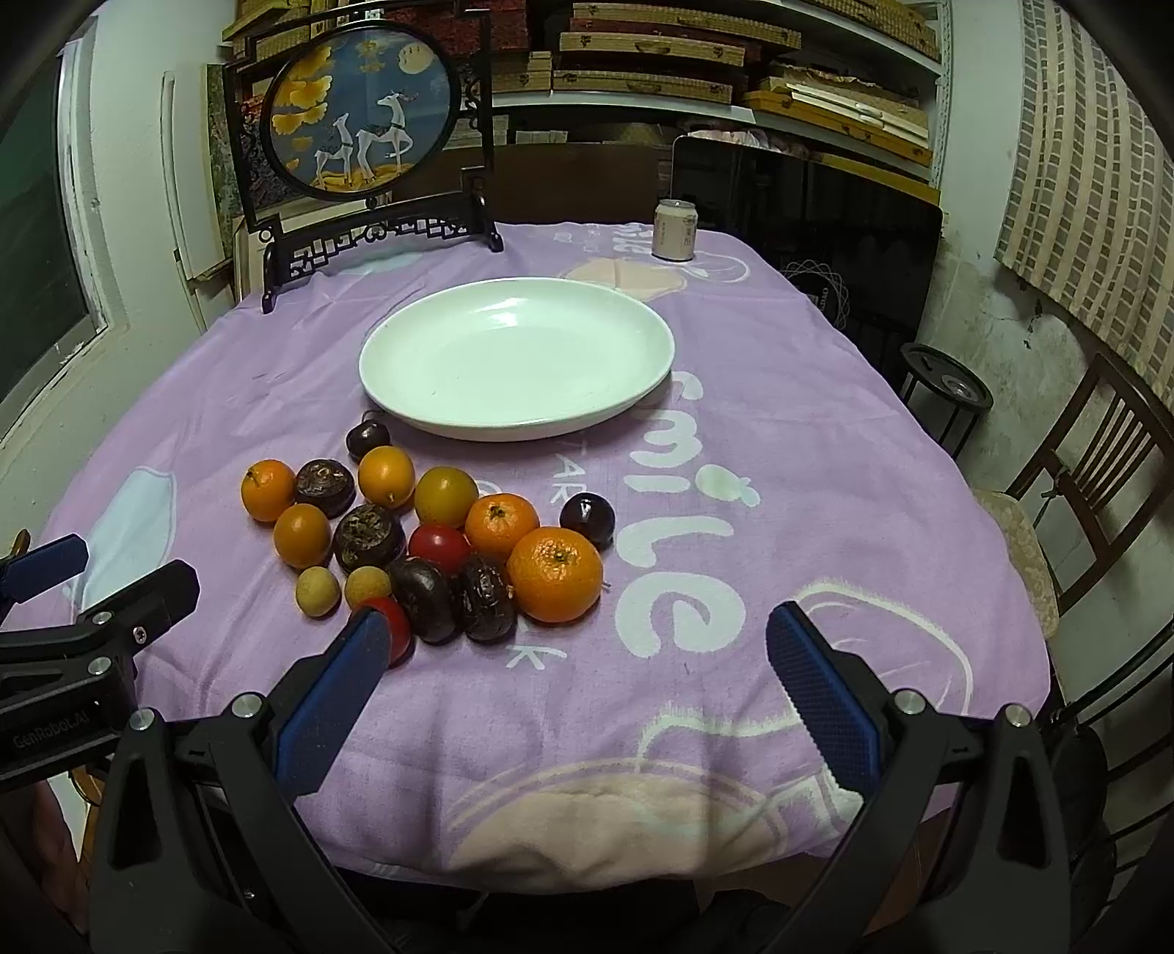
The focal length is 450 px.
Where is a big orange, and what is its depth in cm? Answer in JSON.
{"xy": [556, 568], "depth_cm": 20.1}
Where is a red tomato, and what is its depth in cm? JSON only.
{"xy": [438, 544], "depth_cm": 22.0}
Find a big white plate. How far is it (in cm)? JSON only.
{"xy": [503, 359], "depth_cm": 37.9}
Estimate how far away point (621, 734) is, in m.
0.167
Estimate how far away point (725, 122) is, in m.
1.037
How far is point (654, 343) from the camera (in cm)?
37.0
